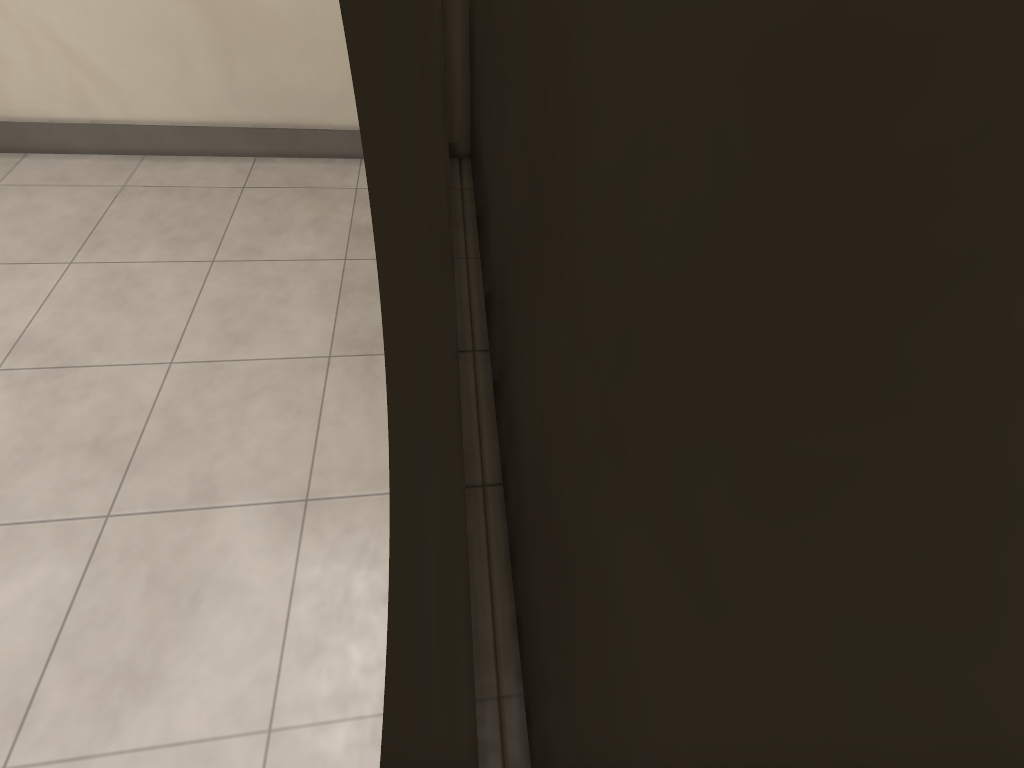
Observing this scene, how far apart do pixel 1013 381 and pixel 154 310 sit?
69.98 inches

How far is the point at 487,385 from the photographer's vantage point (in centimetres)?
126.4

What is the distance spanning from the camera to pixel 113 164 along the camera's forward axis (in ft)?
5.64

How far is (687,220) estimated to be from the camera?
0.559 ft

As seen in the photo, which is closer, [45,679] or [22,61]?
[45,679]

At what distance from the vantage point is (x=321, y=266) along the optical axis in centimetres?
148.7

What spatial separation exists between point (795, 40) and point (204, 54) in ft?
7.15

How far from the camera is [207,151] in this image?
1.78 meters

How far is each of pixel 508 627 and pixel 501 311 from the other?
70.7 centimetres

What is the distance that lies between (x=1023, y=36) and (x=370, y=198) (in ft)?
0.38

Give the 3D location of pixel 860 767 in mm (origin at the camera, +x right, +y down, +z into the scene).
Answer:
(89, 98, 105)

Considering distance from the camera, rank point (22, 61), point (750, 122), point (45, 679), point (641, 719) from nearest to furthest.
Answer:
point (750, 122) → point (641, 719) → point (45, 679) → point (22, 61)

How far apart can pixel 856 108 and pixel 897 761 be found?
0.15 metres

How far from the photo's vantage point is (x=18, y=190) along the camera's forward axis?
1585 millimetres

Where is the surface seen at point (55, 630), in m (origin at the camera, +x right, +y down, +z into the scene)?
(-0.951, 0.513, 0.854)

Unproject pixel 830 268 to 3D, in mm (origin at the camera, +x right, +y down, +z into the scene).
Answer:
(83, -30, 106)

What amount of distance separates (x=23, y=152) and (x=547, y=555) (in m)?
2.67

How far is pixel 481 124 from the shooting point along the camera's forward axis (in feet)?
3.93

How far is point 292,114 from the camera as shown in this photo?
1.72 meters

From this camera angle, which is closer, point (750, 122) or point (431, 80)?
point (431, 80)

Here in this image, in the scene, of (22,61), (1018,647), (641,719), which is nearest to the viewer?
(1018,647)

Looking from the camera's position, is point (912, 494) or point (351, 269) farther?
point (351, 269)

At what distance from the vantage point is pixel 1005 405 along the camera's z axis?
0.241 feet
